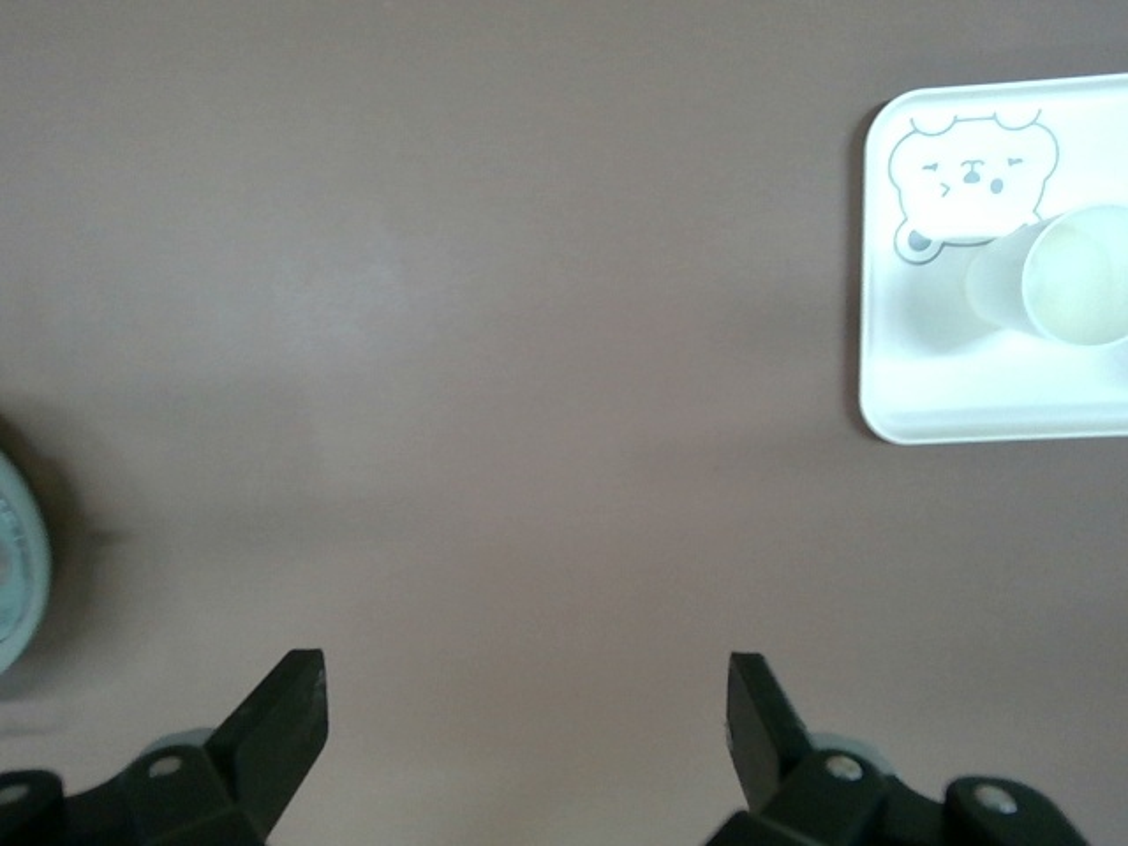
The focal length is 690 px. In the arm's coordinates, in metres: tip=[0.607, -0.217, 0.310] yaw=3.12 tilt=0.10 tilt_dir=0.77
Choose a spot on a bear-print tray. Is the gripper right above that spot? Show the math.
Bear-print tray: pixel (970, 163)
Spot straight below the gripper: (585, 448)
Offset right in the picture ≈ 0.245 m
Offset up in the picture ≈ 0.183 m
Picture right, in the arm's axes = (cos(yaw), sin(yaw)) = (cos(3.12), sin(3.12)) = (-1.000, 0.022)
Picture up, in the arm's axes = (-sin(yaw), cos(yaw)) = (-0.022, -1.000)
Move = offset right * picture right + offset up * picture up = 0.245 * (-1.000, 0.022) + 0.183 * (-0.022, -1.000) = (-0.249, -0.178) m
Target = tip + move = (0.607, -0.217) + (-0.249, -0.178) = (0.358, -0.395) m
Length of the move = sqrt((-0.249)^2 + (-0.178)^2) = 0.306 m
Lined up (within 0.02 m)? 0.306 >= 0.02, so no
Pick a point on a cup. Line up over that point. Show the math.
Cup: pixel (1047, 281)
Spot straight below the gripper: (585, 448)
Offset right in the picture ≈ 0.296 m
Offset up in the picture ≈ 0.109 m
Picture right, in the arm's axes = (cos(yaw), sin(yaw)) = (cos(3.12), sin(3.12)) = (-1.000, 0.022)
Picture up, in the arm's axes = (-sin(yaw), cos(yaw)) = (-0.022, -1.000)
Move = offset right * picture right + offset up * picture up = 0.296 * (-1.000, 0.022) + 0.109 * (-0.022, -1.000) = (-0.298, -0.102) m
Target = tip + move = (0.607, -0.217) + (-0.298, -0.102) = (0.309, -0.319) m
Length of the move = sqrt((-0.298)^2 + (-0.102)^2) = 0.315 m
Lined up before moving (within 0.02 m)? 0.315 >= 0.02, so no
